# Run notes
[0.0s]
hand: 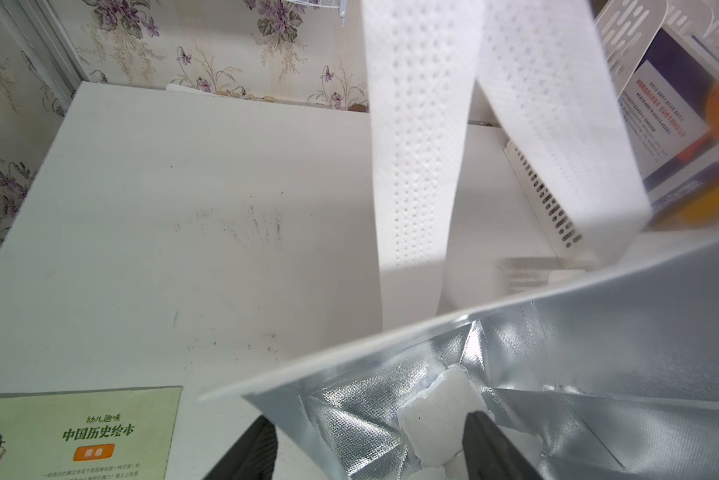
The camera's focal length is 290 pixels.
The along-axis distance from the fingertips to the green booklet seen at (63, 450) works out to 9.9 centimeters.
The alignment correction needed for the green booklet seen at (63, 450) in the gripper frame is 27.6 centimeters left and 17.2 centimeters down.
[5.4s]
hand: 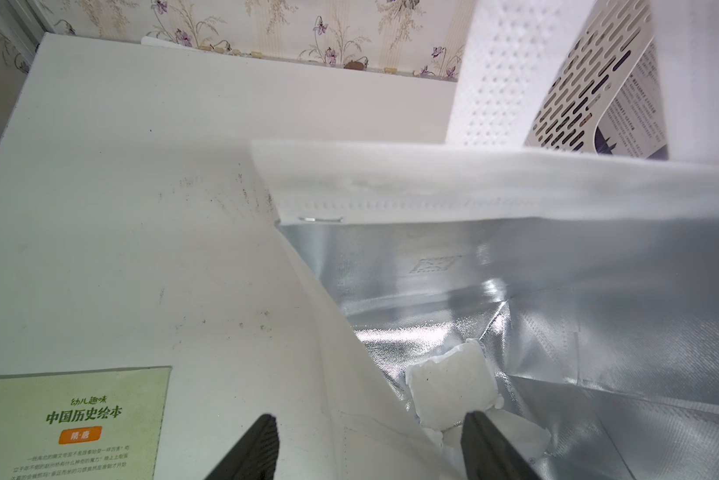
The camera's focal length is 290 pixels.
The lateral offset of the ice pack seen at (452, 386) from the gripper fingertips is 8.0 centimeters right.
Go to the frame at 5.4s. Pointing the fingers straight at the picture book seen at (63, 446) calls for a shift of 26.2 centimeters left and 15.6 centimeters down.
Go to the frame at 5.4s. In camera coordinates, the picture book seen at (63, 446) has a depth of 24.8 centimeters.
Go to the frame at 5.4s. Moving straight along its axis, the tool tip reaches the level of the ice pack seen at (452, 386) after 15.0 centimeters.
